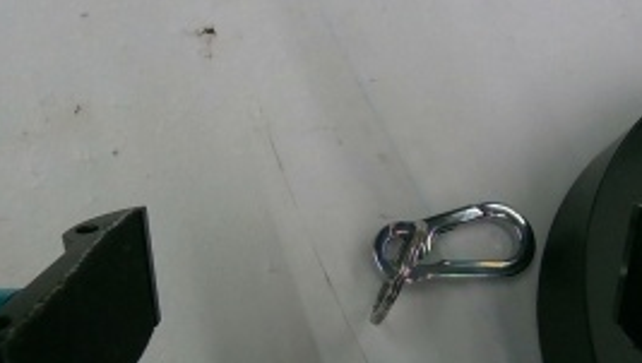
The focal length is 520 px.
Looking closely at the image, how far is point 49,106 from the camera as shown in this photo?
0.169 meters

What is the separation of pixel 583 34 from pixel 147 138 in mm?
152

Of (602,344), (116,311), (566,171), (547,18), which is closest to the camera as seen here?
(116,311)

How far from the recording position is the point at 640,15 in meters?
0.187

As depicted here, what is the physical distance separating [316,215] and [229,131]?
0.039 meters

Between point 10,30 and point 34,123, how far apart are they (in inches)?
1.51

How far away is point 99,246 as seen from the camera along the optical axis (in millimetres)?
78

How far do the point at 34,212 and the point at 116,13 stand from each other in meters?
0.074

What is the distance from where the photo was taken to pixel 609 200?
0.159 metres

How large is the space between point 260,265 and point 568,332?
0.275 feet

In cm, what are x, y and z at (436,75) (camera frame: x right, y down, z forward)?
(3.9, -3.5, 17.6)

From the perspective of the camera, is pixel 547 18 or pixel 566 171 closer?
pixel 566 171

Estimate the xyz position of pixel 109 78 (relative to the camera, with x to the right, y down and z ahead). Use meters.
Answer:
(-0.069, -0.034, 0.173)

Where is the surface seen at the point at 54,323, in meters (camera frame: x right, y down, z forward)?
(-0.033, 0.018, 0.065)

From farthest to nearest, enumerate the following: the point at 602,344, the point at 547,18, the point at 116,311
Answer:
the point at 547,18 → the point at 602,344 → the point at 116,311

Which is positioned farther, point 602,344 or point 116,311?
point 602,344

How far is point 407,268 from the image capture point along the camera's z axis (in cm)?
14.7

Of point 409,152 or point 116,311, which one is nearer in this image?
point 116,311

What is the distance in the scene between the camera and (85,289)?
2.86 inches

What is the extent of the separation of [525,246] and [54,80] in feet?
0.516

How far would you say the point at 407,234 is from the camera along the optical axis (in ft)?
0.496

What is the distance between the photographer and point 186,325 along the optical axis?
0.473ft

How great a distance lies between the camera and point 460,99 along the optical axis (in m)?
0.173
